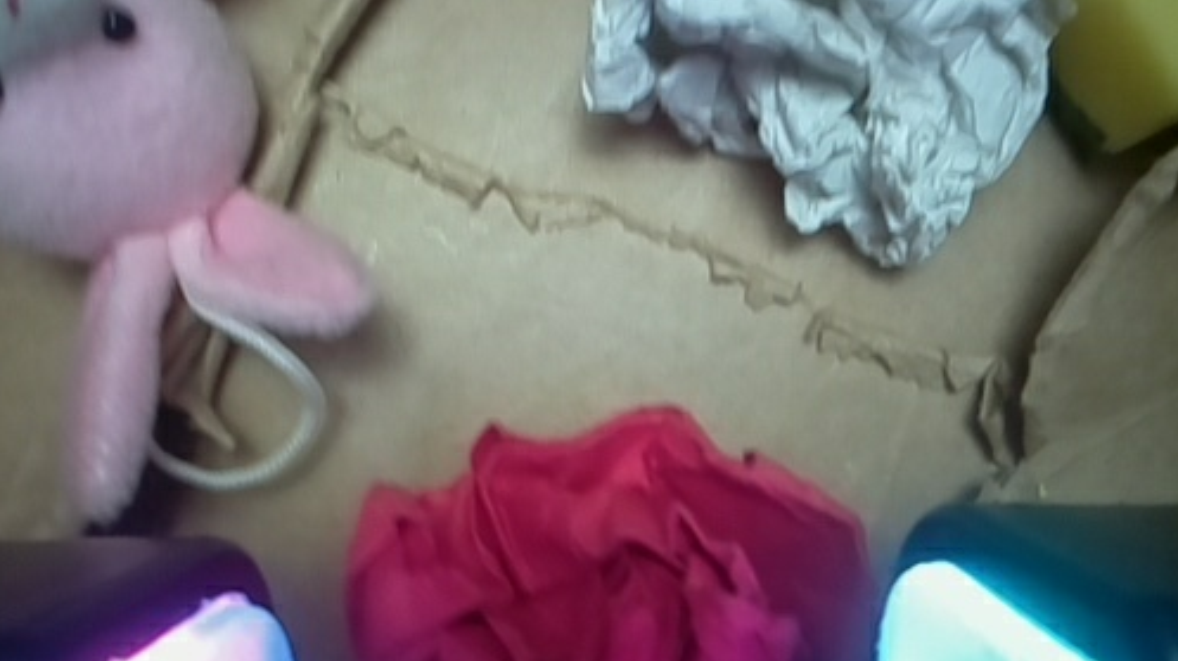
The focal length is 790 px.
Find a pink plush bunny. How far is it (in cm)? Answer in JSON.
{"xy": [72, 88], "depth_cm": 7.9}
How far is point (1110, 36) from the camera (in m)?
0.094
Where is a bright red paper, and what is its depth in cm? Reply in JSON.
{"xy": [641, 607], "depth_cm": 7.4}
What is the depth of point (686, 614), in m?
0.073
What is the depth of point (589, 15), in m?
0.112
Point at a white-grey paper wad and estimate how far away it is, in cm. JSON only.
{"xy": [856, 39], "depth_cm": 9.5}
